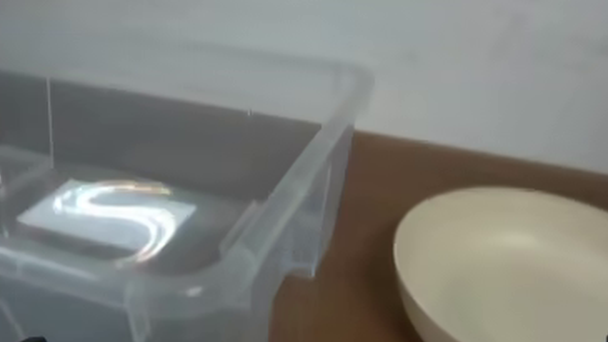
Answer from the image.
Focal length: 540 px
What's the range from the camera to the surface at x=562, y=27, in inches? 20.8 inches
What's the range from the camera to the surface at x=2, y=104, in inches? 20.0 inches
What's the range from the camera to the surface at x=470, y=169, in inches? 22.4 inches
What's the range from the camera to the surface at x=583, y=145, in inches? 22.5 inches
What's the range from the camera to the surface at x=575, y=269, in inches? 16.0 inches
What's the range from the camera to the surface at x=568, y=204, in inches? 16.6 inches
